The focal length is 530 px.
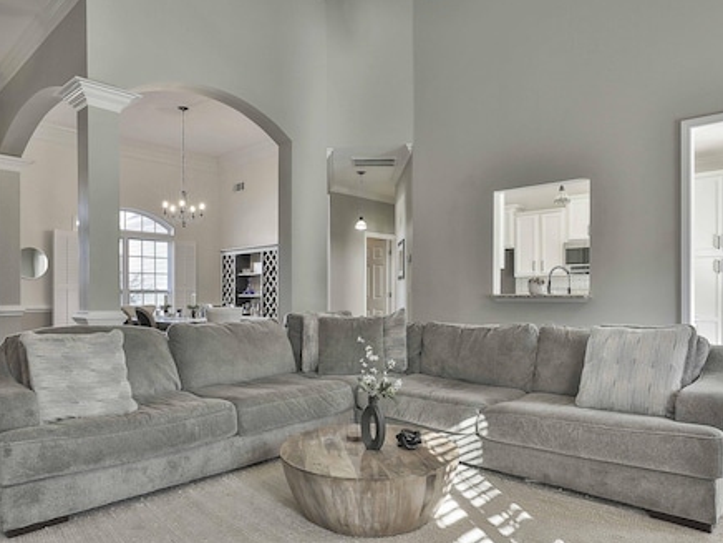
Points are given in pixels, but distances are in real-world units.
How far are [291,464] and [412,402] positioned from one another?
4.31 feet

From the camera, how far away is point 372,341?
13.5 feet

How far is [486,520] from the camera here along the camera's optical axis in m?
2.45

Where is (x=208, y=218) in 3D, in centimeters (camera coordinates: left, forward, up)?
(284, 978, 97)

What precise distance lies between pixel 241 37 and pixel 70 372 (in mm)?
3559

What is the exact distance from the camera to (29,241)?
24.1 feet

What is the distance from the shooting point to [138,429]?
2.67 metres

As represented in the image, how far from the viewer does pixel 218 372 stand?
3.62m

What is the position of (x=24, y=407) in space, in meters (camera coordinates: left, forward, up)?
(1.59, 2.44, -0.64)

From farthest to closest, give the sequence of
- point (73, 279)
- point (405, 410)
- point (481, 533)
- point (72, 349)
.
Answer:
point (73, 279)
point (405, 410)
point (72, 349)
point (481, 533)

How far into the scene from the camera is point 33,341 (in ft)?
9.19

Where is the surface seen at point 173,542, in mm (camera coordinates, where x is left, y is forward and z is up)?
(822, 2246, -1181)

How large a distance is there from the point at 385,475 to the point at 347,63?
15.6 feet

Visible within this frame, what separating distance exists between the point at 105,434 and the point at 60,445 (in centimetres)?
20

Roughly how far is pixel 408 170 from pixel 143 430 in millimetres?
4116

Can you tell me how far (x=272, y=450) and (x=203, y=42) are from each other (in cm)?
352

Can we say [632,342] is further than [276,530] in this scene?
Yes

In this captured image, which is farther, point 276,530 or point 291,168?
point 291,168

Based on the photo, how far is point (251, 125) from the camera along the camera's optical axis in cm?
821

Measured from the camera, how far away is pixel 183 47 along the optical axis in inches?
178

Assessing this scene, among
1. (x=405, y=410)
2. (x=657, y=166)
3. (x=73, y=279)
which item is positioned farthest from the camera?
(x=73, y=279)

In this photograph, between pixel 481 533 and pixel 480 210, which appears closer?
pixel 481 533

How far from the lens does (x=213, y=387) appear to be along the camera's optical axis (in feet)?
11.5
